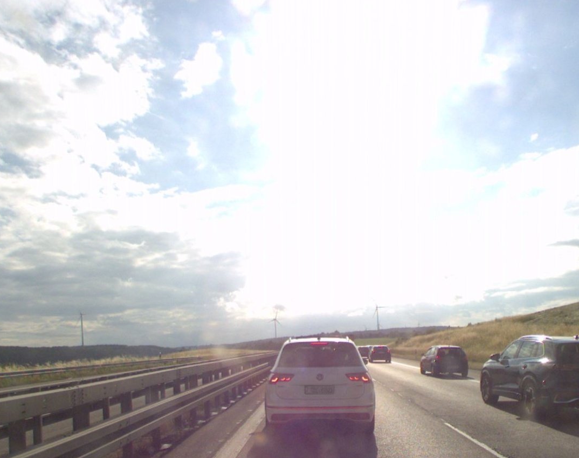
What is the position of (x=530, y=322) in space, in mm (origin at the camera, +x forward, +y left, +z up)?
(74628, -35466, -13451)

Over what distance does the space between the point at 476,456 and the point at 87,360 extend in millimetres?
37077

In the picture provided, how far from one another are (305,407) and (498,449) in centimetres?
280

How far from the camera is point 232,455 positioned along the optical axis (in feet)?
22.3

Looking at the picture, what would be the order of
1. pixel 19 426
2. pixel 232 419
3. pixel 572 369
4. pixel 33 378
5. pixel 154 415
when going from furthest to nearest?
pixel 33 378 > pixel 232 419 > pixel 572 369 > pixel 154 415 > pixel 19 426

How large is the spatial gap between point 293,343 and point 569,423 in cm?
541

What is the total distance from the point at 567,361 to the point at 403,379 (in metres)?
12.2

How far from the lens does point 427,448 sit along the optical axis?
22.8 ft

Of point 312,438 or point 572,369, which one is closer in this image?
point 312,438

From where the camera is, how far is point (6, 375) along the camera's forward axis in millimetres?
26911

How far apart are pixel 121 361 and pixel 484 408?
125 ft

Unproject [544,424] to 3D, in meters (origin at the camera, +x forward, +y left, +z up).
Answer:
(8.81, -4.63, -3.44)

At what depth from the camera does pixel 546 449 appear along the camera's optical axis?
264 inches

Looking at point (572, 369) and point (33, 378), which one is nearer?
point (572, 369)

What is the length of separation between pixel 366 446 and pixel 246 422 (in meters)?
3.39

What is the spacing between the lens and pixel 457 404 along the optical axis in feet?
39.3

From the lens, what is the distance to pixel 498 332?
59570 mm

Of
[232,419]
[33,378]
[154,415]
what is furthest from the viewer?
[33,378]

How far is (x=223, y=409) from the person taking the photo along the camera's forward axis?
12877 millimetres

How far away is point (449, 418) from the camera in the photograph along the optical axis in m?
9.61

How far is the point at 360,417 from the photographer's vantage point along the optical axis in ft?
24.7

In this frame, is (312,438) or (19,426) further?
(312,438)

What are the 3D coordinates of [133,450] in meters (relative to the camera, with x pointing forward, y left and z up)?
(6.85, 2.17, -3.00)
